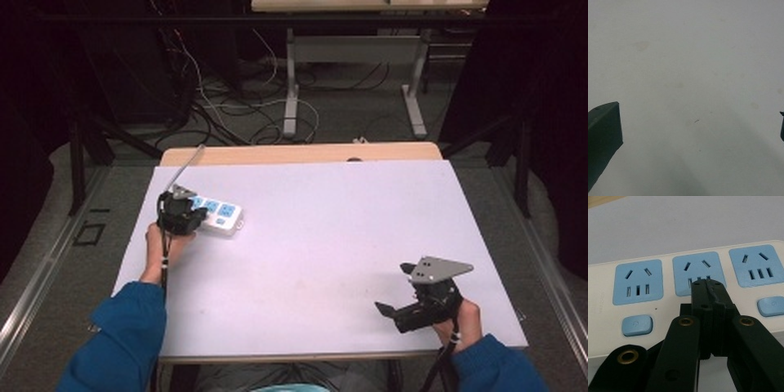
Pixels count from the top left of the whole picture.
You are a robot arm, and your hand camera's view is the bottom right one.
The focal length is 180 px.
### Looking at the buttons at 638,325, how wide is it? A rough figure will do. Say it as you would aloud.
One centimetre.

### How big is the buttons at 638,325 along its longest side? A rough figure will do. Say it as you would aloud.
Two centimetres.

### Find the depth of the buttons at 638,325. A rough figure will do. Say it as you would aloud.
Eleven centimetres.

